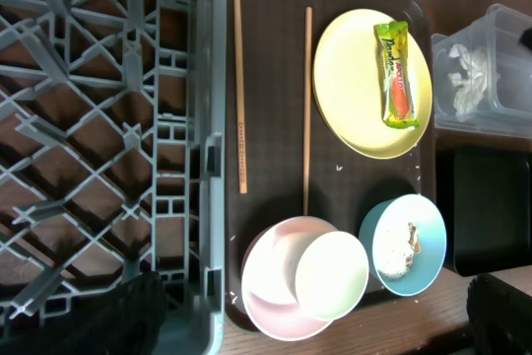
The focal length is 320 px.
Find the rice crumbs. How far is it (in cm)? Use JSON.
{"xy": [395, 258], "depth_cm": 41.8}
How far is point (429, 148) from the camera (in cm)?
46.1
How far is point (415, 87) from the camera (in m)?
0.443
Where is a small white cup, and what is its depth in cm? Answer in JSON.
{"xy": [333, 274], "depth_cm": 28.8}
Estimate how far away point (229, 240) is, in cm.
32.4
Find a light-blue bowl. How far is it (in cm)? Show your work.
Position in the image: (430, 227)
Endpoints: (390, 200), (423, 290)
Apparent size = √((423 − 390)² + (290 − 200)²) = 96 px
Actual size ≈ 12.3 cm
Depth = focal length × actual size / apparent size = 320 × 12.3 / 96 = 41.0 cm
